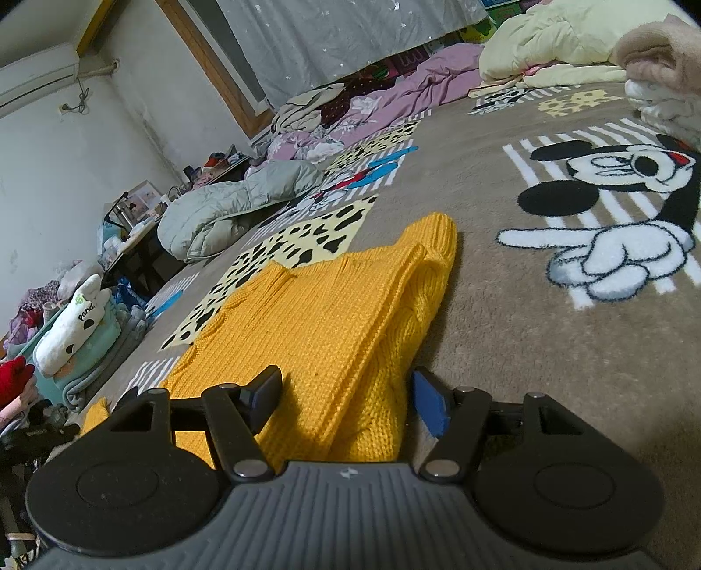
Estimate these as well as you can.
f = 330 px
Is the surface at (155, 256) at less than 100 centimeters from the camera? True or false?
false

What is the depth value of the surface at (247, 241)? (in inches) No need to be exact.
25 inches

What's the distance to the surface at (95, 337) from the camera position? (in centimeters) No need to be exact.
45 centimeters

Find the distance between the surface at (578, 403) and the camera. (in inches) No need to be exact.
4 inches

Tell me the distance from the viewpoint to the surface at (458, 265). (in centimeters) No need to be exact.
21 centimeters

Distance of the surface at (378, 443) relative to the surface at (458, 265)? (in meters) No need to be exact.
0.14 meters

